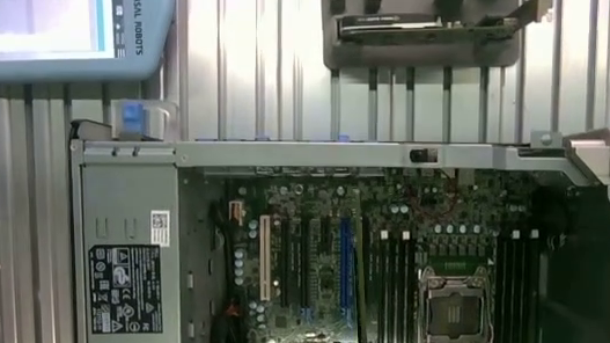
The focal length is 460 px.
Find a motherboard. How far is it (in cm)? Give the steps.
Location: (445, 241)
Edge pixels: (230, 287), (535, 287)
Size in the image = 535 − 230 = 305 px
Actual size ≈ 32.0 cm
Depth = focal length × actual size / size in the image = 460 × 32.0 / 305 = 48.3 cm
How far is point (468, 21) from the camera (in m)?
0.470
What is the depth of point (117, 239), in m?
0.318
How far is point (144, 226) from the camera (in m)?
0.318
